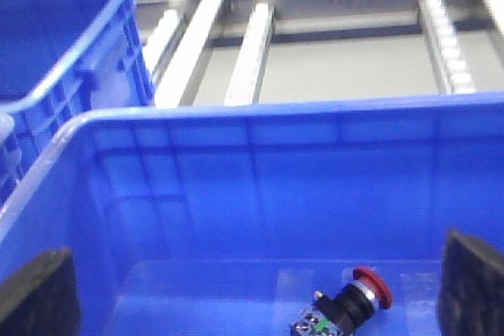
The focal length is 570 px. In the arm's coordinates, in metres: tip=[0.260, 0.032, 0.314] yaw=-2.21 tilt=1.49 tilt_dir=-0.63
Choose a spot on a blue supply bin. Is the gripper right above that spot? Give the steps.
Blue supply bin: pixel (204, 221)
Going straight down, the gripper lands: below the image
Error right in the image ≈ -0.070 m
Error up in the image ≈ 0.323 m
Image right, in the arm's axes = (cos(yaw), sin(yaw)) = (cos(-2.21), sin(-2.21)) = (-0.597, -0.803)
Image up, in the arm's axes = (-sin(yaw), cos(yaw)) = (0.803, -0.597)
Move = error right × image right + error up × image up = -0.070 × (-0.597, -0.803) + 0.323 × (0.803, -0.597) = (0.301, -0.137) m
Goal = tip + move = (0.260, 0.032) + (0.301, -0.137) = (0.561, -0.105) m
Length of the move = √(0.301² + (-0.137)²) = 0.331 m
Lined up (within 0.02 m)? 0.331 ≥ 0.02, so no
